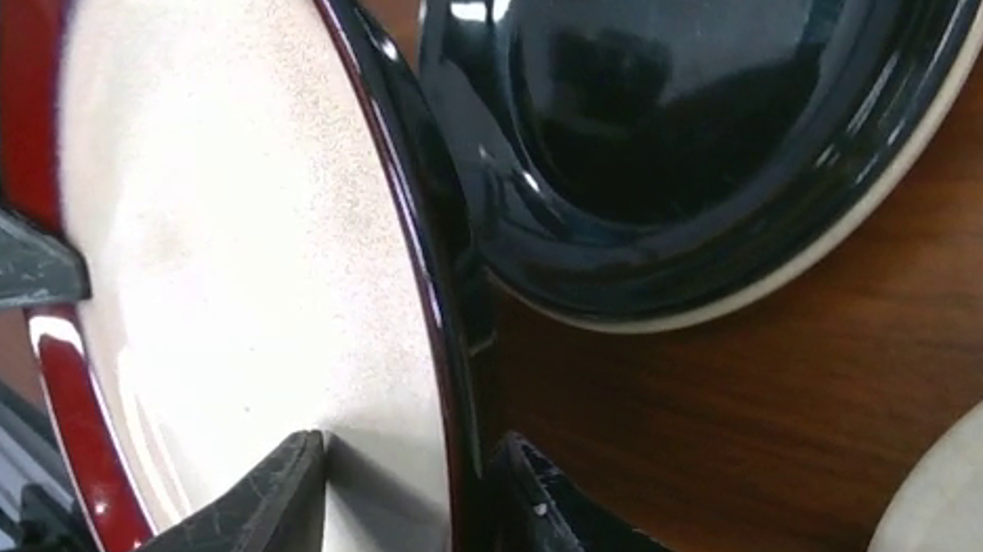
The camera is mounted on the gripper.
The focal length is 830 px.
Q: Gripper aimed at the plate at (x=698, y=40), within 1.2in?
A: No.
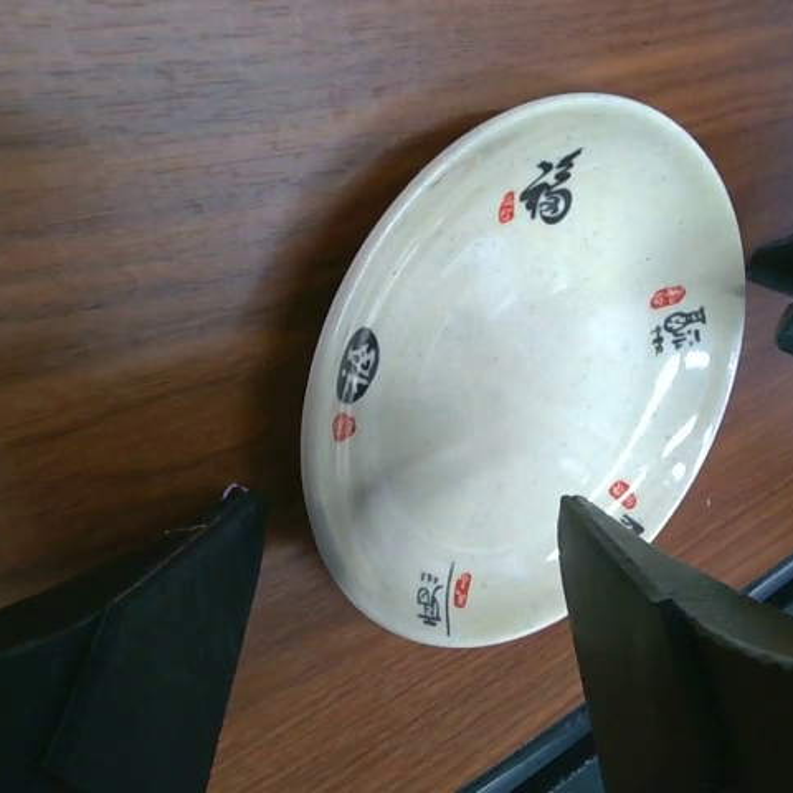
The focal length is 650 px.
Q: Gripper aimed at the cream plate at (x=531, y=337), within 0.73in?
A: No.
